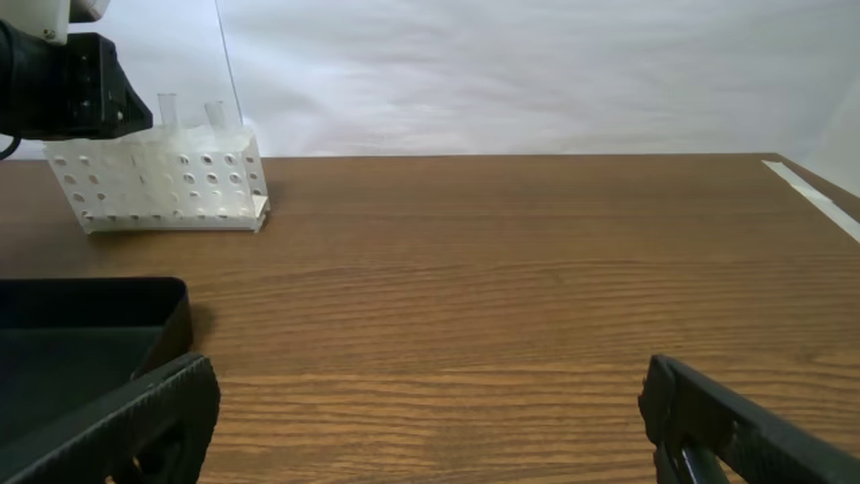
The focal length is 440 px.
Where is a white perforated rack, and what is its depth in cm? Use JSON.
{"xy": [168, 179], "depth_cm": 42.0}
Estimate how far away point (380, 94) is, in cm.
57.3
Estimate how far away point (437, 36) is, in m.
0.538
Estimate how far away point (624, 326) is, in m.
0.353
